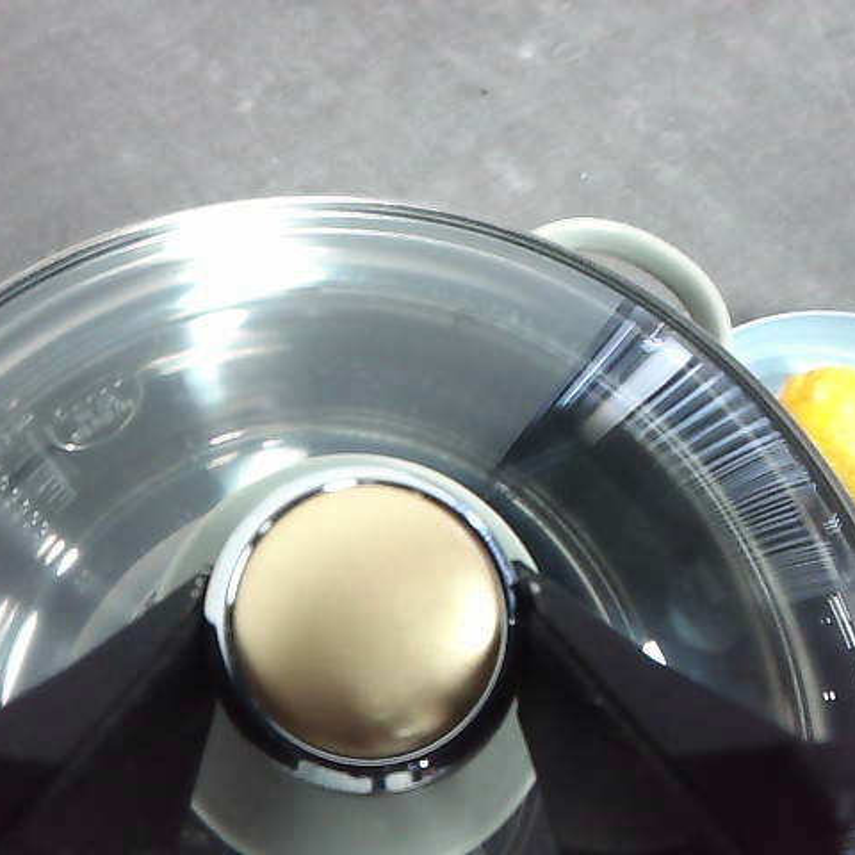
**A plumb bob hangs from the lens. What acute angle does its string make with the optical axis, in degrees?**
25

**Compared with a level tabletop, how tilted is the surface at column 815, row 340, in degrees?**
32

